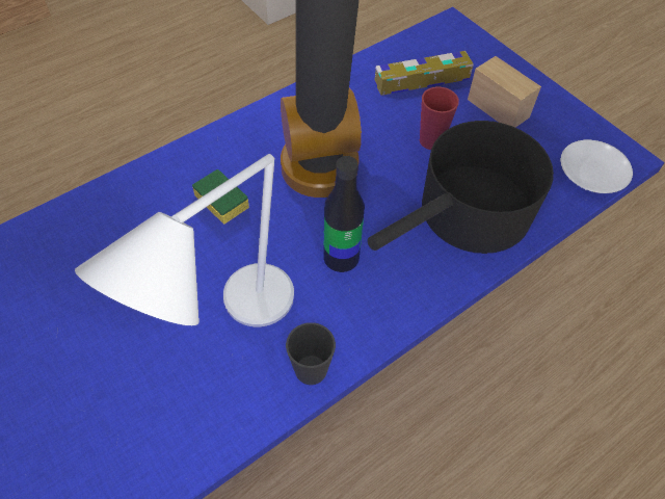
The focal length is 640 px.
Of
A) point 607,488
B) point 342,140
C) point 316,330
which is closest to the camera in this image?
point 316,330

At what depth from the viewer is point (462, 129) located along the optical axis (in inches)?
43.04

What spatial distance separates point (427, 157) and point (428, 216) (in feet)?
0.852

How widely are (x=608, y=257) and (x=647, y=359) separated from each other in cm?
31.7

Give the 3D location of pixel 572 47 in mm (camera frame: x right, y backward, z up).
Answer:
(884, -2350, 746)

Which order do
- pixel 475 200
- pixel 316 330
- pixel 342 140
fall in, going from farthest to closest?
pixel 475 200, pixel 342 140, pixel 316 330

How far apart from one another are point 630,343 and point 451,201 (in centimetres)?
96.0

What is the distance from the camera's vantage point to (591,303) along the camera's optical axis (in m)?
1.739

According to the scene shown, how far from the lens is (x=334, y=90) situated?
944mm

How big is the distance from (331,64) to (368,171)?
1.013 feet

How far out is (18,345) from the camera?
0.960m

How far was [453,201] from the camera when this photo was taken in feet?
3.265

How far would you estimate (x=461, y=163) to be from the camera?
1.168 metres

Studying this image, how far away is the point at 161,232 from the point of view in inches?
25.68

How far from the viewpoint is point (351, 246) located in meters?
0.990

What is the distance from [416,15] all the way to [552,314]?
132.1 centimetres

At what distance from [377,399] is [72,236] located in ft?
2.754

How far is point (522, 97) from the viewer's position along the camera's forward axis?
3.849 feet

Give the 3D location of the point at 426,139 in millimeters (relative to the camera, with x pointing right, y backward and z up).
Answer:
(175, -1185, 204)

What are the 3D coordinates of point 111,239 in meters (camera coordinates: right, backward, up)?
(-0.372, -1.072, 0.017)

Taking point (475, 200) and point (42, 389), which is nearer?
point (42, 389)

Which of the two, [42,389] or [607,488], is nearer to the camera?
[42,389]

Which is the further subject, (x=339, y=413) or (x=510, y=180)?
(x=339, y=413)
